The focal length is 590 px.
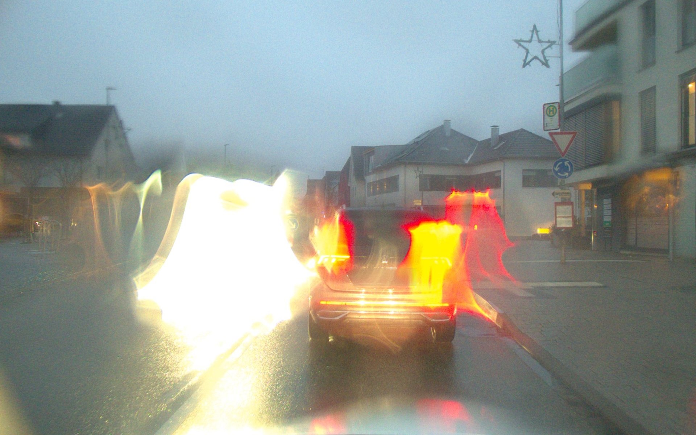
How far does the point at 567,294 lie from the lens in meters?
10.3

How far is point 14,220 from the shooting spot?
47.3 metres

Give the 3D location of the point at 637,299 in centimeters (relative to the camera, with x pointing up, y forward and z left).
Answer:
(-134, 966, -469)

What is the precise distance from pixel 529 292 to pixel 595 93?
55.0ft

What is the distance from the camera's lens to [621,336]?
7.22 m

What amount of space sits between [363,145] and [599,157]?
20.2 meters

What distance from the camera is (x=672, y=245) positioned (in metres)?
17.2

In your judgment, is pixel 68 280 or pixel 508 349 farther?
pixel 68 280

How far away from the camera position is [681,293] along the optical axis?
33.1 feet

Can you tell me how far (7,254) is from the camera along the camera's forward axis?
711 inches

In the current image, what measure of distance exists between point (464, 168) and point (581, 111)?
39137 mm

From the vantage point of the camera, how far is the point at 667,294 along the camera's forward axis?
9.97 meters

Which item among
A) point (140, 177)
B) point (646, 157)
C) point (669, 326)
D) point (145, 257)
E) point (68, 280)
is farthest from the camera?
point (140, 177)

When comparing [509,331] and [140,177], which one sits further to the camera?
[140,177]

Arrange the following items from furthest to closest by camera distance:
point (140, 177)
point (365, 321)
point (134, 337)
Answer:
1. point (140, 177)
2. point (134, 337)
3. point (365, 321)

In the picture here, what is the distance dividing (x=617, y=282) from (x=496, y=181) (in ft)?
159

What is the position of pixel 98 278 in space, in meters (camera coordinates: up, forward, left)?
(-1.32, 12.54, 5.48)

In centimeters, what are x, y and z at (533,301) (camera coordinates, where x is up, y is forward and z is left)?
(-134, 947, -291)

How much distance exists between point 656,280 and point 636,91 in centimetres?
1255

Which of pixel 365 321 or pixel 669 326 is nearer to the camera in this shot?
pixel 365 321

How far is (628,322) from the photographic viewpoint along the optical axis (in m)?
7.94

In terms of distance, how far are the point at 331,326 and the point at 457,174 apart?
2342 inches

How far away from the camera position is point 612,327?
7.64m
